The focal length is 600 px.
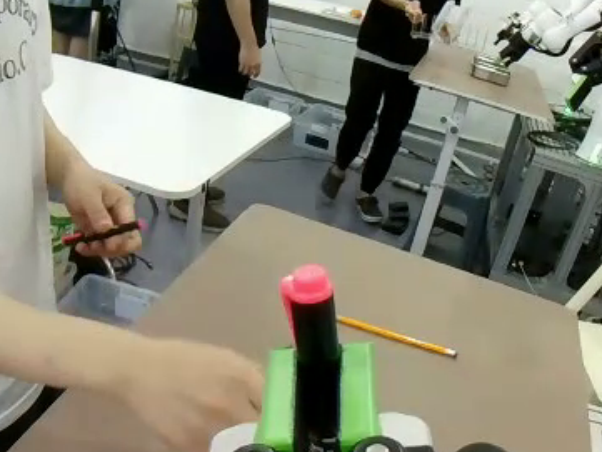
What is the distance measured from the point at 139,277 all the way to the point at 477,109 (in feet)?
9.304

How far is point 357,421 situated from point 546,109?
98.46 inches

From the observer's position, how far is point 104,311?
77.39 inches

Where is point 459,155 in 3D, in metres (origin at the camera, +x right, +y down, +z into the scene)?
(1.110, -0.492, 4.122)

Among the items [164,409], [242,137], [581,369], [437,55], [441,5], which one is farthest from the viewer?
[437,55]

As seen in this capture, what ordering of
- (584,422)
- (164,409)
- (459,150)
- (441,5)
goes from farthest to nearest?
(459,150)
(441,5)
(584,422)
(164,409)

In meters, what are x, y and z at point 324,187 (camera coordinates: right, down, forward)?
(0.127, -0.208, 3.280)

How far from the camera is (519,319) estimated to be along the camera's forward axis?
0.911 metres

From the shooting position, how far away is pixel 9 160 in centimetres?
56.6

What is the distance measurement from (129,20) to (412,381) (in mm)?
4812

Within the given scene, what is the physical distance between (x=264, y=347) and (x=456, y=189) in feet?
7.649

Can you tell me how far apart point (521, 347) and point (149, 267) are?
1863 millimetres

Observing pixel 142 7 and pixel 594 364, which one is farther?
pixel 142 7

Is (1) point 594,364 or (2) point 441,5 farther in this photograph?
(2) point 441,5

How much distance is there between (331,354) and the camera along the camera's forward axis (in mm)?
142

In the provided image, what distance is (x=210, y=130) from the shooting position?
1.350 meters

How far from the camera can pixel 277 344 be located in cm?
75.7

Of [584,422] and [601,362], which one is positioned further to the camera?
[601,362]

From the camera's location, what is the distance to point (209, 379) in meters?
0.449

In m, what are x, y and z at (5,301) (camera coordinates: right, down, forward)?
(-0.235, 0.059, 0.439)

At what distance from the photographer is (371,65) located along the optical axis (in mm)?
2853

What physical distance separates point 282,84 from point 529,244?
8.148 feet

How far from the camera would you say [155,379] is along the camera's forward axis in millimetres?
441
